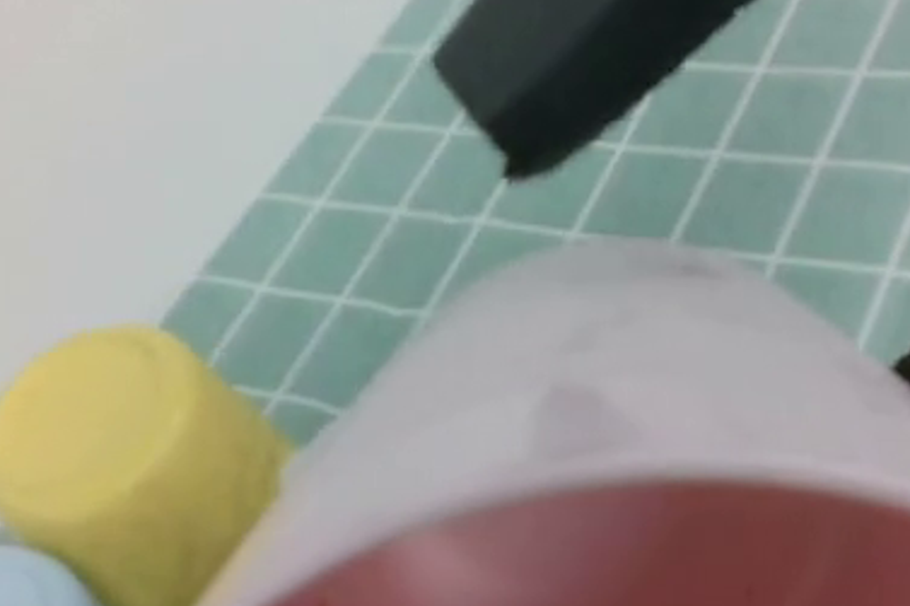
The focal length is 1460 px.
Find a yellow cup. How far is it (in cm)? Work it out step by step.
Position in the image: (129, 464)
Edges: (51, 554), (211, 373)
Size in pixels = sqrt((211 - 51)^2 + (554 - 373)^2) = 242 px
Real size: about 5.6 cm
Depth = focal length * real size / size in pixels = 1460 * 5.6 / 242 = 33.8 cm
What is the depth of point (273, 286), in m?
0.57
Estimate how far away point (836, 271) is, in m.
0.48
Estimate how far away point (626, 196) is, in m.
0.54
